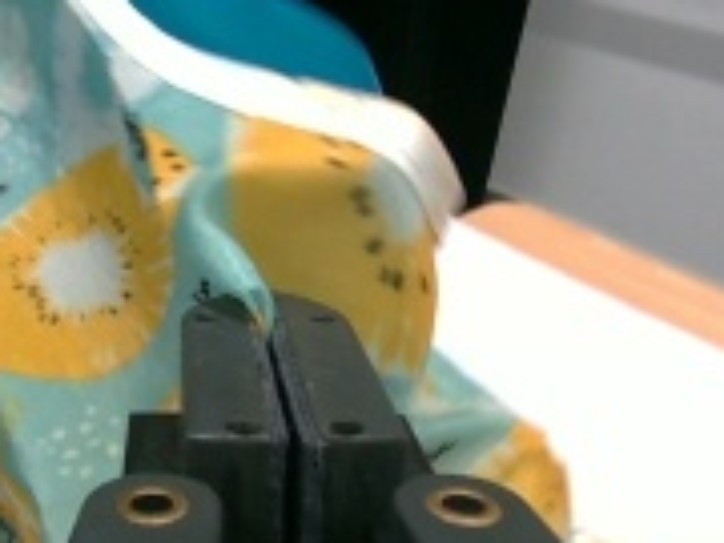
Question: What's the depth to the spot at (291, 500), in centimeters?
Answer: 8.3 centimeters

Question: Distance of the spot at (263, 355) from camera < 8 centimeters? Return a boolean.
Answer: False

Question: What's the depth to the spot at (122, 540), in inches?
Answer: 2.4 inches

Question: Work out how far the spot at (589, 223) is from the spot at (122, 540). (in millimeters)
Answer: 1779 millimeters

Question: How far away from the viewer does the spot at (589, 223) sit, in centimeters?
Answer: 178.3 centimeters

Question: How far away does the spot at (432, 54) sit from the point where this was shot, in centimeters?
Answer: 156.8 centimeters

